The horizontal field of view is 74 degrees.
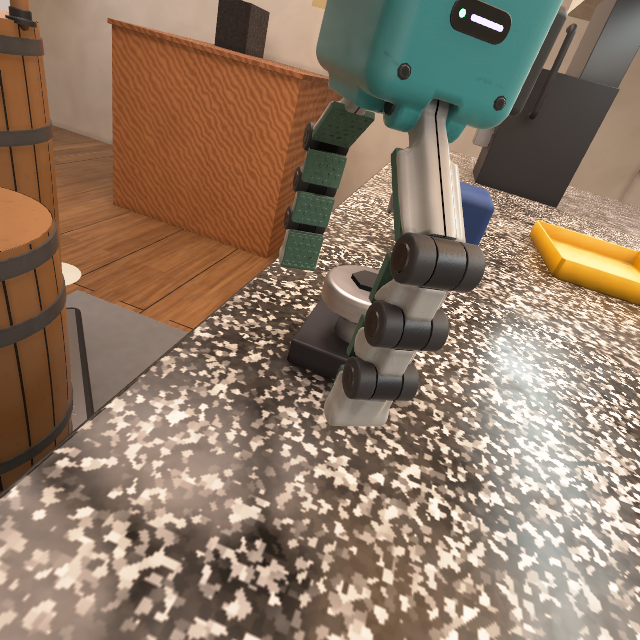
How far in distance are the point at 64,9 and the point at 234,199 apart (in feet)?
9.00

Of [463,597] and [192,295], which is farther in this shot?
[192,295]

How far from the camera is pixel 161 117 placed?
8.131ft

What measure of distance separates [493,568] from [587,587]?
0.04m

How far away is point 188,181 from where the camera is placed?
2.61 meters

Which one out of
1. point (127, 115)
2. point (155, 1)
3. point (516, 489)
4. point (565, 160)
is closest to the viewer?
point (516, 489)

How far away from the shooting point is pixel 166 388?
0.23m

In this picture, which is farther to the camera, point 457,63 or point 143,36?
point 143,36

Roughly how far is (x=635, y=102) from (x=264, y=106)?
249.1 centimetres

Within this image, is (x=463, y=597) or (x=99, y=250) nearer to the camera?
(x=463, y=597)

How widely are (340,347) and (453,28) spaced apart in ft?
0.60

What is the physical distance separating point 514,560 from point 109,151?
4.48m

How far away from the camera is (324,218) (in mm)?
251

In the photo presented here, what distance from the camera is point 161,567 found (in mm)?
154

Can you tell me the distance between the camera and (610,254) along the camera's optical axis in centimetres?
73.6

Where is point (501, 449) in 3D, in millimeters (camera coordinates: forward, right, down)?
(253, 108, 77)

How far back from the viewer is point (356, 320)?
0.25 metres

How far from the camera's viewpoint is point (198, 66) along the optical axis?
90.41 inches

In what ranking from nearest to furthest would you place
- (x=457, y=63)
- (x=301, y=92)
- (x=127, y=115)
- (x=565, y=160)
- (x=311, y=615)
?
(x=457, y=63), (x=311, y=615), (x=565, y=160), (x=301, y=92), (x=127, y=115)

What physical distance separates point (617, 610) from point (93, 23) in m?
4.79

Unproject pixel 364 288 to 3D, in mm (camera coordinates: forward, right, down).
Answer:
(261, 27, -19)

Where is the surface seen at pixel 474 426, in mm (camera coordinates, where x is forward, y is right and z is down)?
(265, 96, 67)

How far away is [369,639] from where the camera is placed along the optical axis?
150mm
